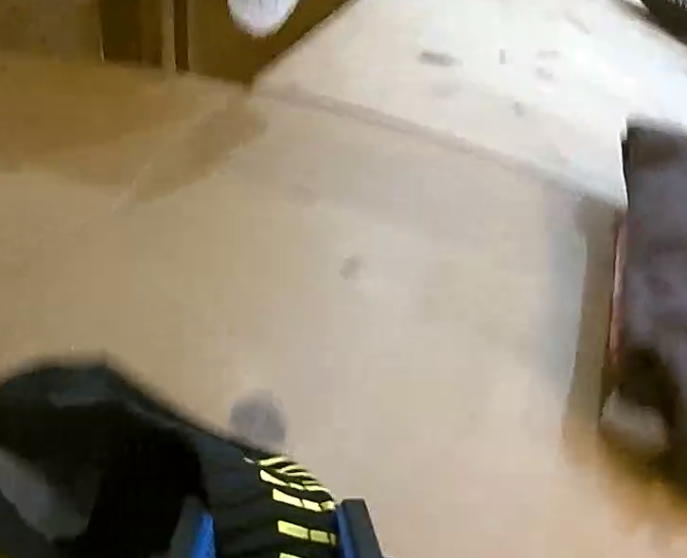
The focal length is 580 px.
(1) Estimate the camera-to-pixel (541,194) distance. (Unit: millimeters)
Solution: 512 mm
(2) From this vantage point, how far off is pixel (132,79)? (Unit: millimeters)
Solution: 567 mm
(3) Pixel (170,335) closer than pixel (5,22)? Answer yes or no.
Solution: yes
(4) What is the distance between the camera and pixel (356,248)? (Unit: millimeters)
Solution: 422 mm
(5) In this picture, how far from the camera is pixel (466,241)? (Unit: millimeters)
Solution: 447 mm
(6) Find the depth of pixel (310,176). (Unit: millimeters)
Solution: 476 mm
